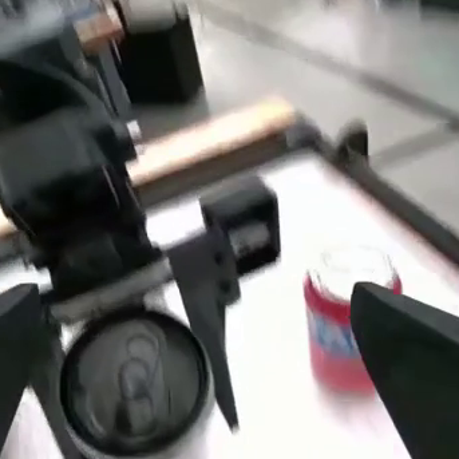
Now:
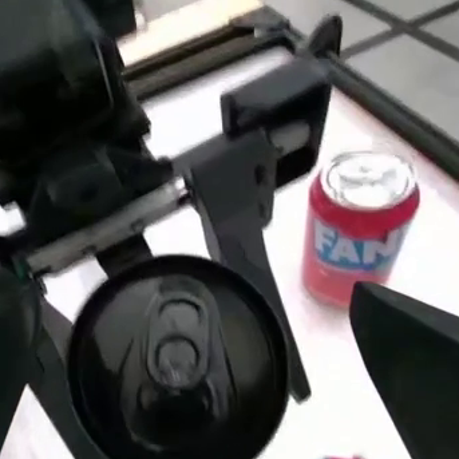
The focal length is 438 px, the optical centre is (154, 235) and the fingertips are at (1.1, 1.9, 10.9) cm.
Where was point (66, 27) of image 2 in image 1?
[83, 158]
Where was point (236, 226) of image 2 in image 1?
[198, 296]
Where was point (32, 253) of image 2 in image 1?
[55, 305]
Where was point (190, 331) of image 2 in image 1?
[145, 356]
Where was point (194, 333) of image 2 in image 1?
[147, 357]
